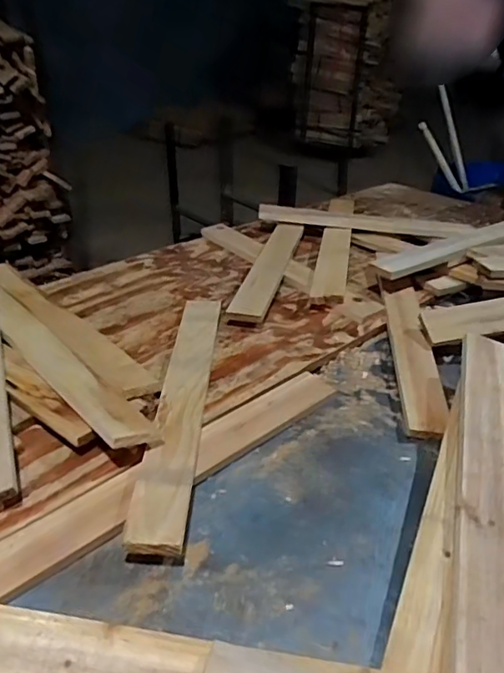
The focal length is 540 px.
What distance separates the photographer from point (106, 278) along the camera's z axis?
3.258ft

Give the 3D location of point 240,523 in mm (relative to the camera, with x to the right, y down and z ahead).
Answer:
(-12, 201, 577)

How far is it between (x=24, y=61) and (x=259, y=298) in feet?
4.147

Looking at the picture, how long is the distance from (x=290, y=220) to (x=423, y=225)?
266 millimetres

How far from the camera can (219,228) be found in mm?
1139

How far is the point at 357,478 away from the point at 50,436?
36.7cm

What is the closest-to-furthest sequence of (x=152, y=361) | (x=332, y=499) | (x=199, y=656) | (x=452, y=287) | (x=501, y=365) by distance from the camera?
(x=199, y=656) < (x=332, y=499) < (x=501, y=365) < (x=152, y=361) < (x=452, y=287)

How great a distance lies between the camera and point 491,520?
0.524 metres

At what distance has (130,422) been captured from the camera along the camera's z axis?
1.982 feet

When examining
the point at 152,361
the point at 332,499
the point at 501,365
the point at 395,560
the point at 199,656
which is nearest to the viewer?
the point at 199,656

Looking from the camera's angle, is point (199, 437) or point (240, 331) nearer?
point (199, 437)

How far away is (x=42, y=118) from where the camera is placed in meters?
1.672

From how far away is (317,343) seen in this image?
2.644 feet

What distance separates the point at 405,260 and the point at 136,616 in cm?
64.9

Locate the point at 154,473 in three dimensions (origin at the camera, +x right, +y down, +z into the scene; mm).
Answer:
(-105, 148, 580)

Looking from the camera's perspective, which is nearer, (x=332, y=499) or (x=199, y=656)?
(x=199, y=656)

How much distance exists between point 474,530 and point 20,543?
0.443m

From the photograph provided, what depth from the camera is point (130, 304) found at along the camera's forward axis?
0.905 metres

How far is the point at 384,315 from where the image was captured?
856mm

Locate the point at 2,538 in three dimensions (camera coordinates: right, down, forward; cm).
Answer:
(-24.7, 20.0, 53.2)

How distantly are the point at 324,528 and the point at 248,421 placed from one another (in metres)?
0.169

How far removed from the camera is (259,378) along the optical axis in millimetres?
741

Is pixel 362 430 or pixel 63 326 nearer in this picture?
pixel 362 430
